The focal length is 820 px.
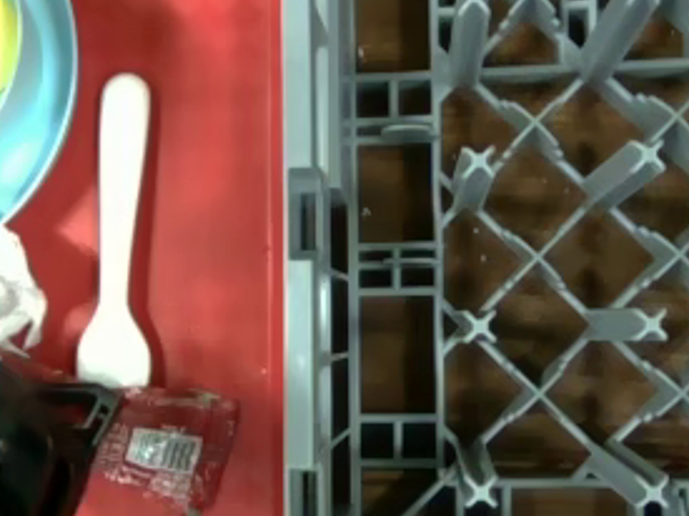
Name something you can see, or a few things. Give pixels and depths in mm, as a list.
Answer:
- flat red serving tray [226,116]: 370 mm
- white plastic utensil [119,214]: 363 mm

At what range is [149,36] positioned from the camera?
37.8 centimetres

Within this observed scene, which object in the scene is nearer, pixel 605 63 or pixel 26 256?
pixel 605 63

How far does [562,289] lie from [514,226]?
0.033 meters

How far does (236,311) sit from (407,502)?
0.367 feet

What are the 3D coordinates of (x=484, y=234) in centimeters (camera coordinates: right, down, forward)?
(6.0, -1.0, 35.5)

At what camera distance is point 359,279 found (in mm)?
354

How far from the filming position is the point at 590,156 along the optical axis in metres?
0.352

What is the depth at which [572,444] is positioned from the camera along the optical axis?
344mm

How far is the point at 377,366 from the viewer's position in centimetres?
35.4

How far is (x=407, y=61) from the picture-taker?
364 mm

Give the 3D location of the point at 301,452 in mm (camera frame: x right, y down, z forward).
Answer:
(-14, 61, 253)

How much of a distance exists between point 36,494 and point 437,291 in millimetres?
182

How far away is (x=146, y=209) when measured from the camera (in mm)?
371

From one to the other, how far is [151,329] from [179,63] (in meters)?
0.122

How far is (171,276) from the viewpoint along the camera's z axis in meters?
0.366
